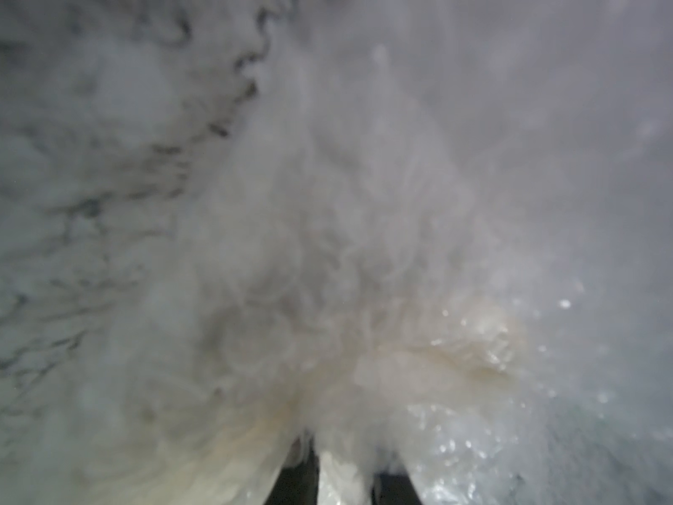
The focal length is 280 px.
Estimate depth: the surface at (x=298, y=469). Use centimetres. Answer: 6.9 cm
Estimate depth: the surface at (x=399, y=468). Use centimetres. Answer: 7.2 cm
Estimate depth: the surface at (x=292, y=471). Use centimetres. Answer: 6.9 cm
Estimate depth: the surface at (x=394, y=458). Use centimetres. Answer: 7.6 cm
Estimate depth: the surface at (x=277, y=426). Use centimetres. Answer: 7.7 cm
